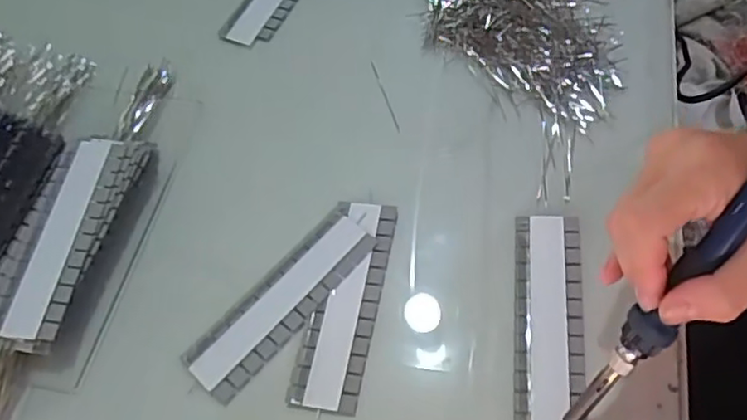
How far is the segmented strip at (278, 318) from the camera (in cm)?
39.0
